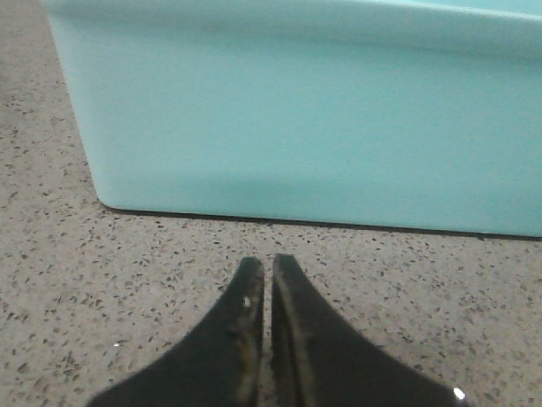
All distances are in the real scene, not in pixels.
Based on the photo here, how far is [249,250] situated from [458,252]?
94mm

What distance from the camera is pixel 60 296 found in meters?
0.161

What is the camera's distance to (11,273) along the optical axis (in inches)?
6.57

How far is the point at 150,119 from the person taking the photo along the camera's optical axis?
161 mm

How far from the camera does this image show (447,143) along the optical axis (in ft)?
0.570

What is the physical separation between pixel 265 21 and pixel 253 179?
0.213ft

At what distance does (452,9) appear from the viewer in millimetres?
140

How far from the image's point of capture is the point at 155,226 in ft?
0.636

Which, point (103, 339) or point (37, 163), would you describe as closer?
point (103, 339)

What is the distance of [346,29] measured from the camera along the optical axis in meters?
0.142

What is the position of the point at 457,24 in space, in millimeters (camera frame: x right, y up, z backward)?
(61, 59, -143)

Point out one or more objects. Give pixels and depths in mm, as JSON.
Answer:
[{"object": "blue box", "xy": [320, 123], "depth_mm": 165}]

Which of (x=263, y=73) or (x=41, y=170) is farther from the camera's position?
(x=41, y=170)

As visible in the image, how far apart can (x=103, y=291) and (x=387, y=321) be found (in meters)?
0.107

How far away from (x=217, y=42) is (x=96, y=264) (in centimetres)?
9.8

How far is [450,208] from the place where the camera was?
7.76 inches

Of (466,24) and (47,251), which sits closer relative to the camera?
(466,24)

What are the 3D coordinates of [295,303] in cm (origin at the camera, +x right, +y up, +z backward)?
(0.5, -1.9, -8.7)
